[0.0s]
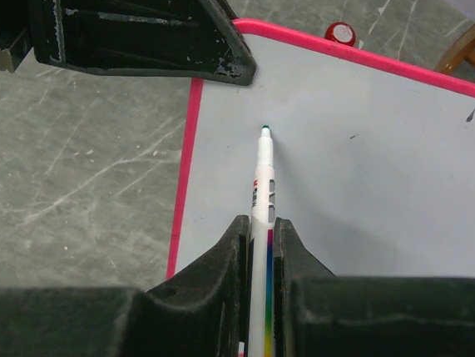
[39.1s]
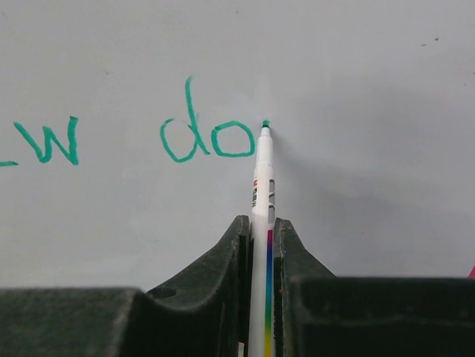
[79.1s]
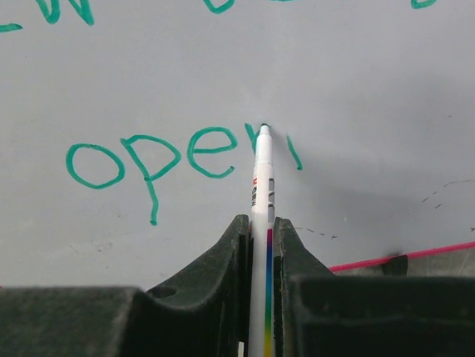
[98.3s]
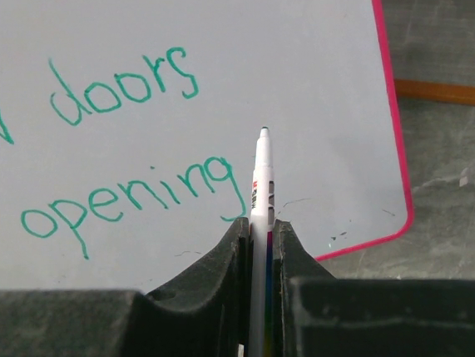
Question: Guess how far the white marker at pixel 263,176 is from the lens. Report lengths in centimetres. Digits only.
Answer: 16.3

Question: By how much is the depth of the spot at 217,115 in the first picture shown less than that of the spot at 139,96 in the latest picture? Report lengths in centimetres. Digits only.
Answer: 8.0

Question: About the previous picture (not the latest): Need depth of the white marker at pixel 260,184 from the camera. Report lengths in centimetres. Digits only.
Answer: 15.5

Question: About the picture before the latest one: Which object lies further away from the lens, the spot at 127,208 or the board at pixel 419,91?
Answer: spot at 127,208

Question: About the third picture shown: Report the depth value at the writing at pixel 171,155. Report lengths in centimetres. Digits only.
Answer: 20.6

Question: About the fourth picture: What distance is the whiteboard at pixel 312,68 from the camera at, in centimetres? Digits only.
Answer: 25.7

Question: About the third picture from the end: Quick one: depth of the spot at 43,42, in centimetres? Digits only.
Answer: 15.9

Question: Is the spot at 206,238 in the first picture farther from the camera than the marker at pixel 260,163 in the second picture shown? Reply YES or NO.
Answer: YES

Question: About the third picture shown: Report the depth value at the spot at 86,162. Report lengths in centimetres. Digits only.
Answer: 20.7

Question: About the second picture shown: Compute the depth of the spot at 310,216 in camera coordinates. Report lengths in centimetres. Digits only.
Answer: 22.3

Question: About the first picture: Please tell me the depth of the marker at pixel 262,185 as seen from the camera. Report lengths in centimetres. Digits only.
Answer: 15.1

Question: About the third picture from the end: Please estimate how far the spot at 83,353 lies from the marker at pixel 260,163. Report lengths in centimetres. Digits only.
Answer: 13.5

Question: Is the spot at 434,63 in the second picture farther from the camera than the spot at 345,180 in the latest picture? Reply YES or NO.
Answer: NO

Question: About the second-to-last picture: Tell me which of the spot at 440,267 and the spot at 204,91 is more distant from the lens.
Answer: spot at 440,267

